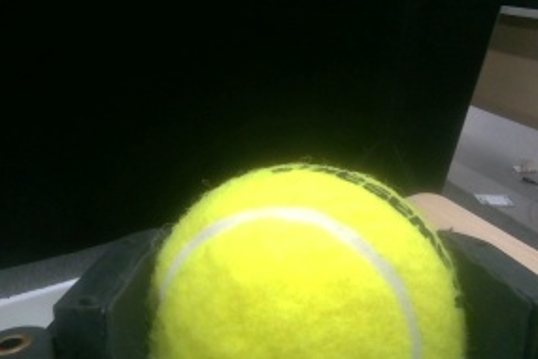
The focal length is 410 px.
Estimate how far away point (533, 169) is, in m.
1.965
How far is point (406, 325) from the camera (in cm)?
6.7
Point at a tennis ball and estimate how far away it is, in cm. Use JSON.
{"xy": [308, 329], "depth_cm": 6.4}
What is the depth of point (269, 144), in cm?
125.6
